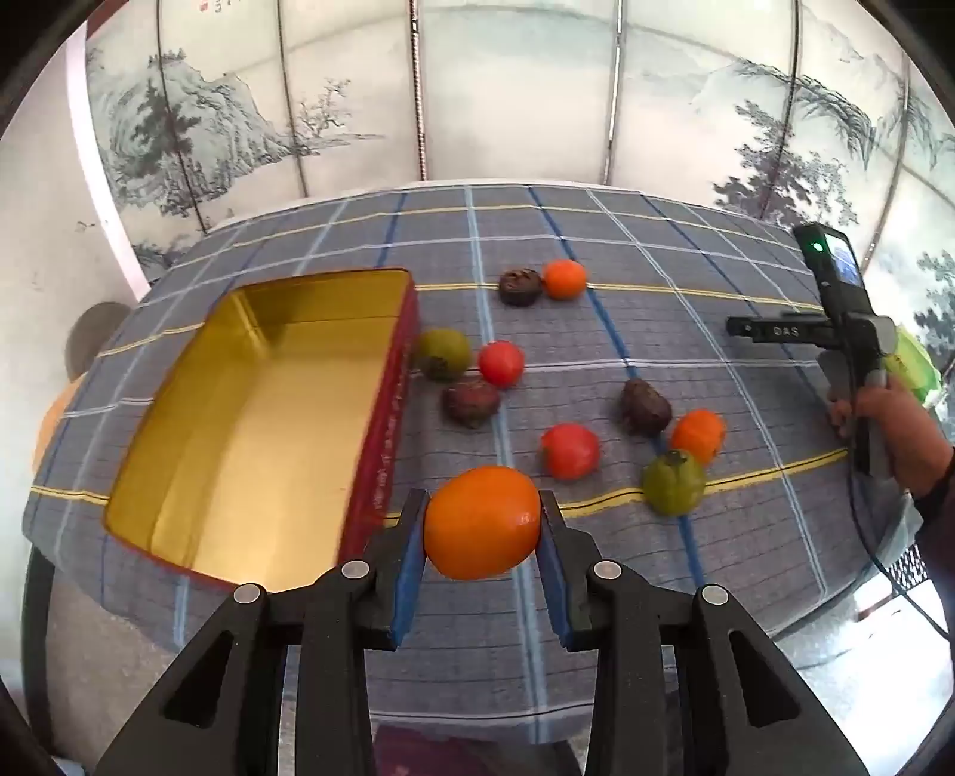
Would the claim 'the orange fruit at (482, 518) sits to the left of the dark brown fruit at (644, 410) from the camera's view' be a mistake?
=> No
If your gaze crosses the photo side to side and lands on the orange fruit at (482, 518) later than the dark brown fruit at (644, 410), which edge is it heading toward, left or right?
=> Left
Sorting items by how far they are from the camera, closest first, does the orange fruit at (482, 518) come after the dark brown fruit at (644, 410)?
=> No
In a depth map where nearer surfaces are rendered brighter, which of the dark brown fruit at (644, 410) or the orange fruit at (482, 518) would appear brighter?
=> The orange fruit
